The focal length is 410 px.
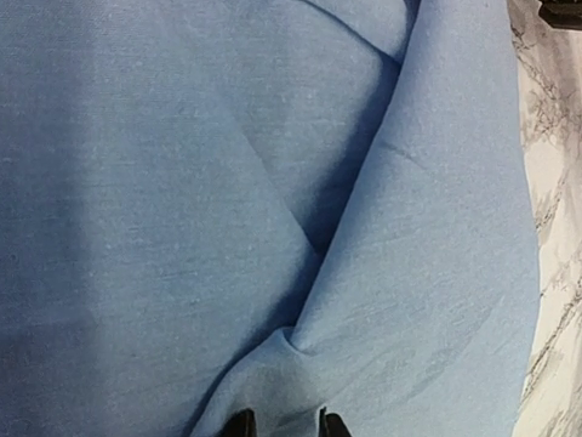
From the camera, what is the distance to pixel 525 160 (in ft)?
0.620

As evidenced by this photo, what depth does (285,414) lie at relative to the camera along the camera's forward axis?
9.3cm

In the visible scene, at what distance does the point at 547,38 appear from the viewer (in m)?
0.214

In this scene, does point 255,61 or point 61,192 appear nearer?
point 61,192

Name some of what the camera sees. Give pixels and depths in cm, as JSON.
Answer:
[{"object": "cloth", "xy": [285, 418], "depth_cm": 9.4}]

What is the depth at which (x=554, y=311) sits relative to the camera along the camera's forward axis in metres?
0.236

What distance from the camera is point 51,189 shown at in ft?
0.194

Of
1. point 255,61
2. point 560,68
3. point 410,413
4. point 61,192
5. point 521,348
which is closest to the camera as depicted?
point 61,192

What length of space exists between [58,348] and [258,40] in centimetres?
7.5

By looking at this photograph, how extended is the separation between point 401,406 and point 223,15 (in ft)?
0.403

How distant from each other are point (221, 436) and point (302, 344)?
0.028 metres

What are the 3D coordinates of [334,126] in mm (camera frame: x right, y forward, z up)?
(11, 100, 23)

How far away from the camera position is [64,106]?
0.195 feet

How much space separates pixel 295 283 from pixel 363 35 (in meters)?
0.067

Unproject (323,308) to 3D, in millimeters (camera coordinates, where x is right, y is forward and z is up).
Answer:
(7, 92, -21)

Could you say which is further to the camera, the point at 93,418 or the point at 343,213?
the point at 343,213

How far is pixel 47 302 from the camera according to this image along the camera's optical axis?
0.060 m

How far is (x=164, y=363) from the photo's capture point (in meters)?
0.075
